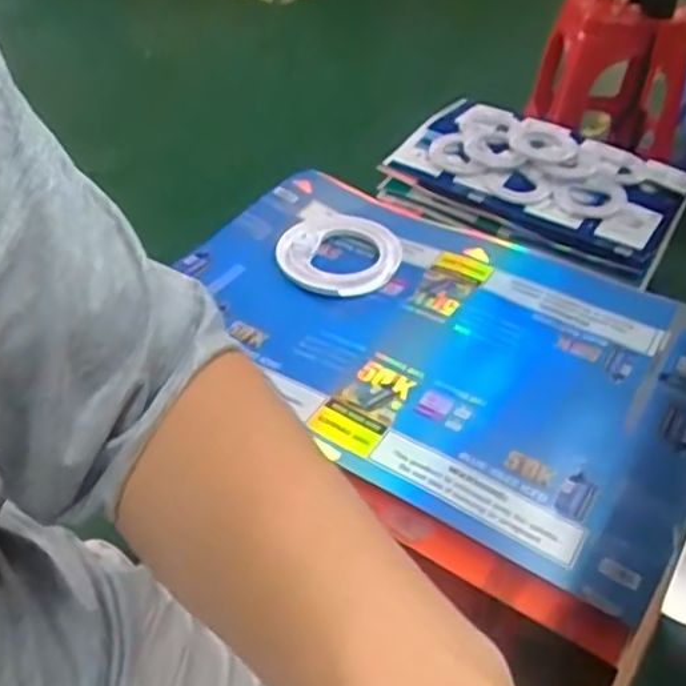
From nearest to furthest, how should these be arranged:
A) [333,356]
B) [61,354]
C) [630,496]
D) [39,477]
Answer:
[61,354]
[39,477]
[630,496]
[333,356]

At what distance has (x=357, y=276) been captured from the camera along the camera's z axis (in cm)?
78.4

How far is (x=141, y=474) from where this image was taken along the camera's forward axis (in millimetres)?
297

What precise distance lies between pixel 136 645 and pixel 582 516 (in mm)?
349

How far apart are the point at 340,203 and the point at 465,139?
679 millimetres

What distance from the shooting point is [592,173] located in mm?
1438

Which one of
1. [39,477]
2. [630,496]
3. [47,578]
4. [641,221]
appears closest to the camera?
[39,477]

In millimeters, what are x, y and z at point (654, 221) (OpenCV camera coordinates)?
(581, -226, 1410)

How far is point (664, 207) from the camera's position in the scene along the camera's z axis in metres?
1.429

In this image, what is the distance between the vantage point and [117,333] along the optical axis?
0.935 feet

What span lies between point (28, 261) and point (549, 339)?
0.583 metres

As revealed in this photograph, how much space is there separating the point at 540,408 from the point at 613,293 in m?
0.180

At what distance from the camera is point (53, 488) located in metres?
0.302

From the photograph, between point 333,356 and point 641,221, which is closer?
point 333,356

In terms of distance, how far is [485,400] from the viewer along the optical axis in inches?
26.57

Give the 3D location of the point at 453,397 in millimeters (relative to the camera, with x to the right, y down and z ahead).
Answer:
(99, 49, 673)

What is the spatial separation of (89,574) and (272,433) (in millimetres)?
251

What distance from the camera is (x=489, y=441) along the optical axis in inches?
25.22

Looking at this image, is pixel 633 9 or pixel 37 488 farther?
pixel 633 9

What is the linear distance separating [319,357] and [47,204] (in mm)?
465

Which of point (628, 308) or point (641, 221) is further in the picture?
point (641, 221)

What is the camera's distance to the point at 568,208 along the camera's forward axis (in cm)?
147.3

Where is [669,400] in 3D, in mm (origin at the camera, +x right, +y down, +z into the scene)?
(298, 52, 690)
